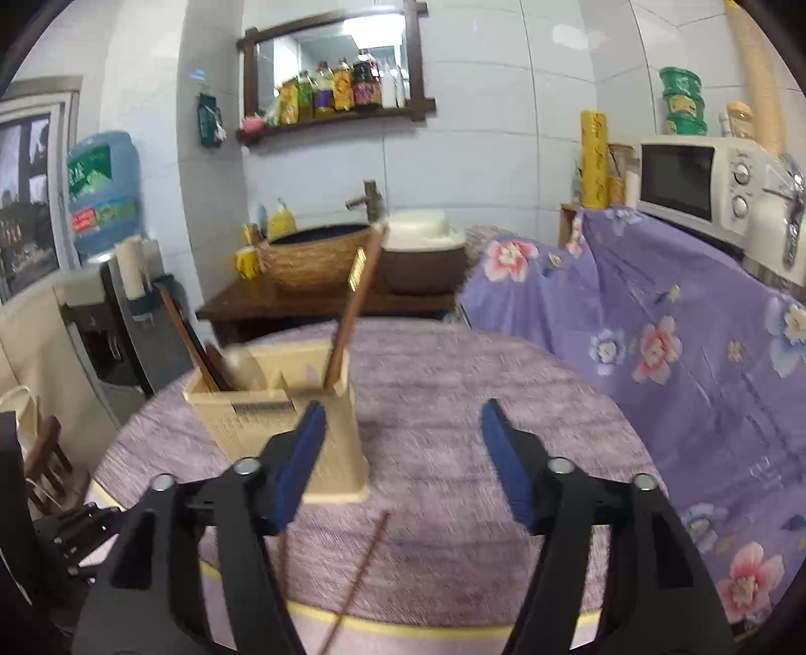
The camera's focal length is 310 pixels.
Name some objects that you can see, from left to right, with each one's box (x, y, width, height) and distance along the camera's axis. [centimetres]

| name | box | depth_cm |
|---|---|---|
| brown wooden chopstick | [160, 287, 60, 105] | 22.3 |
| beige plastic utensil holder | [184, 341, 184, 162] | 22.1 |
| brown pot | [258, 224, 112, 66] | 78.2 |
| yellow soap bottle | [265, 199, 31, 42] | 109.5 |
| brown wooden chopstick | [323, 224, 64, 165] | 26.1 |
| brown pot | [379, 244, 88, 51] | 73.8 |
| yellow cylindrical box | [581, 110, 28, 99] | 73.0 |

